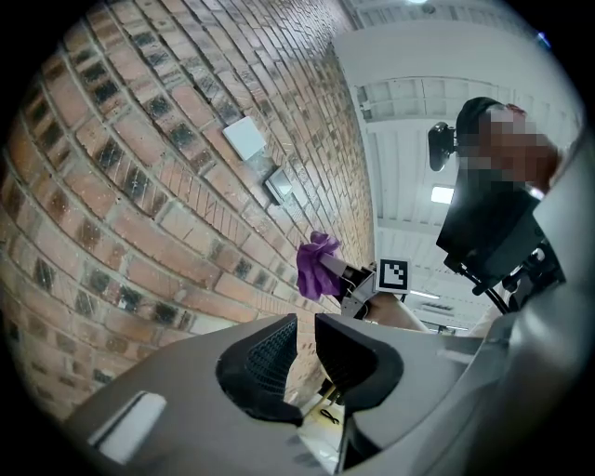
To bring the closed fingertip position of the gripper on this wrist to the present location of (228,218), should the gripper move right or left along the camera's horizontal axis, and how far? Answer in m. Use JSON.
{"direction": "left", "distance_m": 0.172}

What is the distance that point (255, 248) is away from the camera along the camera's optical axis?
1.239 feet

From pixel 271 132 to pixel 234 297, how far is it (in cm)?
47.6

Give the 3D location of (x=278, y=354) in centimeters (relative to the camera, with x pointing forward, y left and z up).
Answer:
(7.7, 1.3, -7.7)

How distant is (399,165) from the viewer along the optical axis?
130.9cm

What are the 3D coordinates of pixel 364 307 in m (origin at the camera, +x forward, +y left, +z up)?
(0.235, -0.125, -0.131)

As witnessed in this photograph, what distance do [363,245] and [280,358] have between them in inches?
59.65

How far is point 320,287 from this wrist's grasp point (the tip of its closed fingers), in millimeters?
195

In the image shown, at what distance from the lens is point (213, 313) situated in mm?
297

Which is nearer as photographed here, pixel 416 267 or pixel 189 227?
pixel 189 227

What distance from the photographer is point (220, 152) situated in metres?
0.259

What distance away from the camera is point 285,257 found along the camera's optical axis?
0.481 meters

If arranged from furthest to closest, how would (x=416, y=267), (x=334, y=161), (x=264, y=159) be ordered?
1. (x=416, y=267)
2. (x=334, y=161)
3. (x=264, y=159)

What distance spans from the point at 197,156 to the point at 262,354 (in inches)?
13.24

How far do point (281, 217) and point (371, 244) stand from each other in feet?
5.547

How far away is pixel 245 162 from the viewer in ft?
1.020

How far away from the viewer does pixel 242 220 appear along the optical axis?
0.334 metres

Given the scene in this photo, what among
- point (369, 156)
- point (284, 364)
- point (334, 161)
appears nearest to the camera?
point (284, 364)

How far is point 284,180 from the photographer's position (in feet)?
1.342

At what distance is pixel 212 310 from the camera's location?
0.295m

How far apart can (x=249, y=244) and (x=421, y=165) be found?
6.122ft

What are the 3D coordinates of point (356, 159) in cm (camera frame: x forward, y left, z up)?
(91.6, -42.9, 58.3)

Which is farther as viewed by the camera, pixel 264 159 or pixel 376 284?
pixel 264 159

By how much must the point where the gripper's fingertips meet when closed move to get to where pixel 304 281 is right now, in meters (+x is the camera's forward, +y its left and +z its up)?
(0.182, -0.005, -0.039)

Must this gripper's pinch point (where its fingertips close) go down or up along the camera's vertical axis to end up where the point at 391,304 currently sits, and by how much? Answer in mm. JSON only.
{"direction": "down", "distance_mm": 72}

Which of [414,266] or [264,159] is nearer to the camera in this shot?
[264,159]

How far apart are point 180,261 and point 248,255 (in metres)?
0.167
